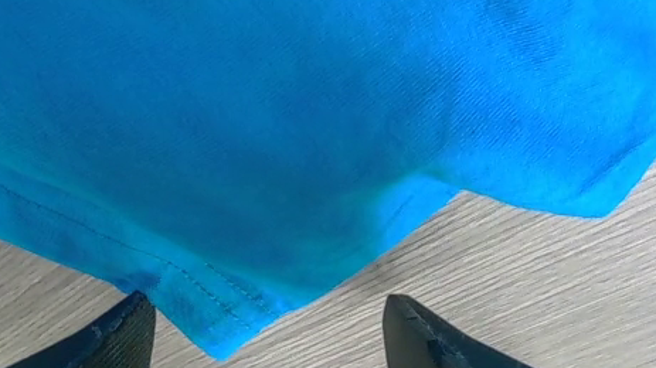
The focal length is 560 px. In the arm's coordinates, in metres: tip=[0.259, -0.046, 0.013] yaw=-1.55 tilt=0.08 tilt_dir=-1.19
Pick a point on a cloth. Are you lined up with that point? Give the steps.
Cloth: pixel (204, 96)
Where the gripper would land: (273, 299)
Gap right in the image ≈ -0.012 m
Gap up in the image ≈ 0.069 m
Image right, in the arm's axes = (cos(yaw), sin(yaw)) = (cos(-1.55), sin(-1.55)) = (0.021, -1.000)
Image up, in the arm's axes = (-sin(yaw), cos(yaw)) = (1.000, 0.021)
Move = gap right · image right + gap up · image up = -0.012 · (0.021, -1.000) + 0.069 · (1.000, 0.021) = (0.069, 0.013) m
Goal = tip + move = (0.259, -0.046) + (0.069, 0.013) = (0.328, -0.033) m
Distance to move = √(0.069² + 0.013²) = 0.070 m
Lined up (within 0.02 m)? 0.070 ≥ 0.02, so no
